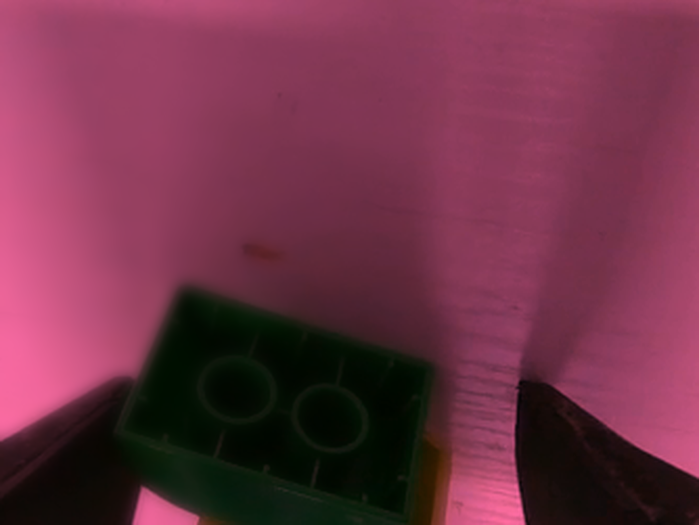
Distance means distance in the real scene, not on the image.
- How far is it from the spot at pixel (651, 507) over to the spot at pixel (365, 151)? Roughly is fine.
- Just about 0.06 metres.
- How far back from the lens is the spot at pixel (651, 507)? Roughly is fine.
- Depth: 0.09 metres.
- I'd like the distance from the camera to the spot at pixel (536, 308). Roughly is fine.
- Depth: 0.13 metres.
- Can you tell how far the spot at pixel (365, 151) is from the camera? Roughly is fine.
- Approximately 0.12 metres.
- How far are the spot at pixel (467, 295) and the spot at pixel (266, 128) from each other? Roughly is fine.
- 0.04 metres
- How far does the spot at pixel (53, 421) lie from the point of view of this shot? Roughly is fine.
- Its depth is about 0.12 metres.
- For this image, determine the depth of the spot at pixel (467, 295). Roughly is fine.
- It's about 0.13 metres away.
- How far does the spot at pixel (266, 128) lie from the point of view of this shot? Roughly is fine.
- It's about 0.12 metres away.
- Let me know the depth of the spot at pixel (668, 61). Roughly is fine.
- The depth is 0.10 metres.
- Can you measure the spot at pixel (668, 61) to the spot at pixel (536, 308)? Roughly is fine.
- roughly 0.05 metres
